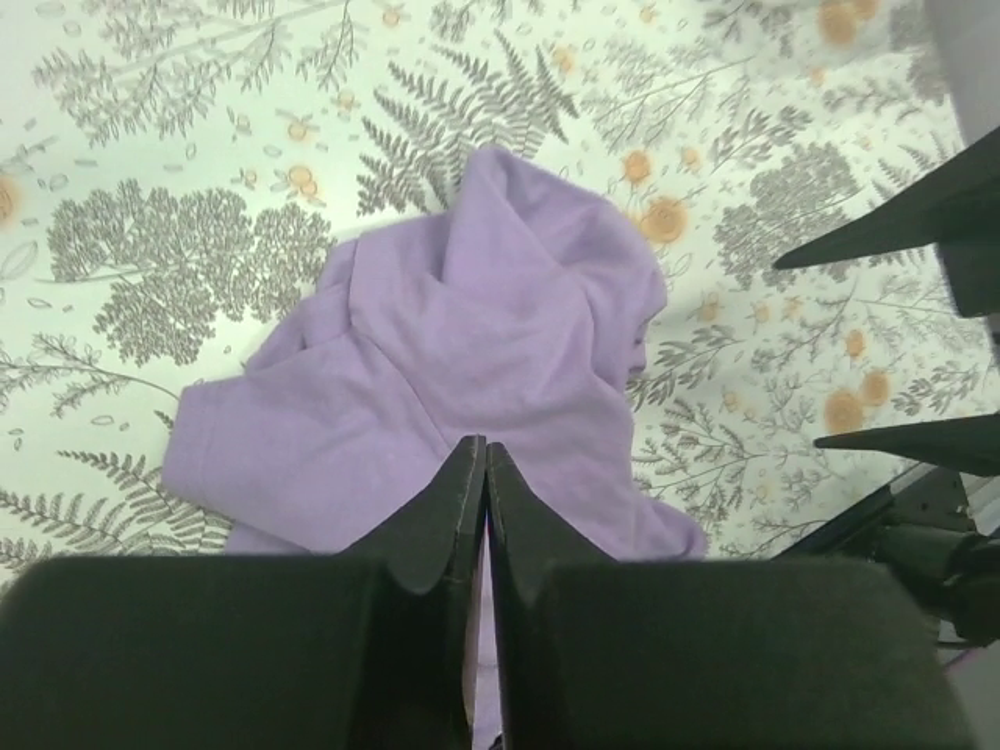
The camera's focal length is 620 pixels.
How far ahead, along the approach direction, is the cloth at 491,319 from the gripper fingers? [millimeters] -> around 113 mm
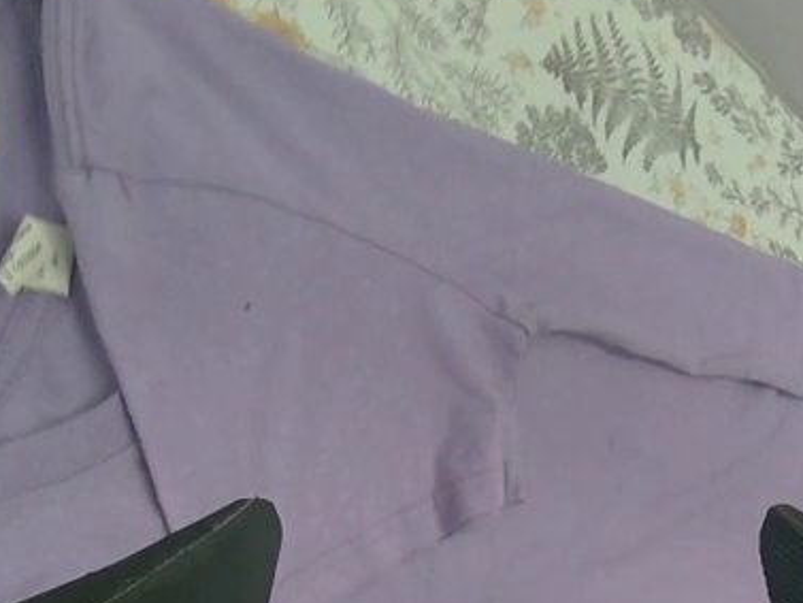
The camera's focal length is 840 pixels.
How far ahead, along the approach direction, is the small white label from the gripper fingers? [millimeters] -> around 141 mm
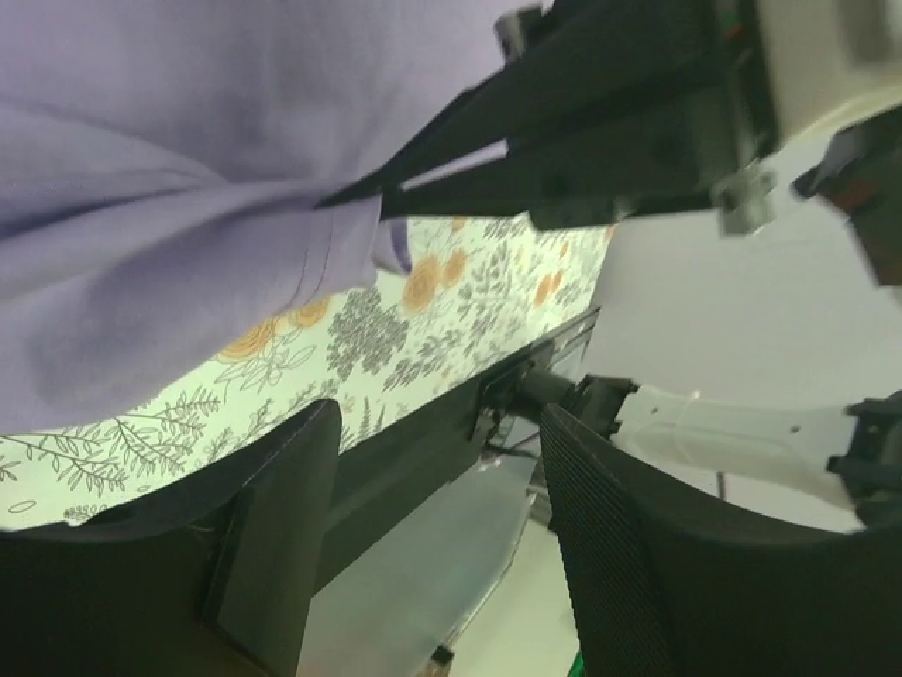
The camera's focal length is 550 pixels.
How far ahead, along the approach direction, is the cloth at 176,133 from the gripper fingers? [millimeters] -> around 92 mm
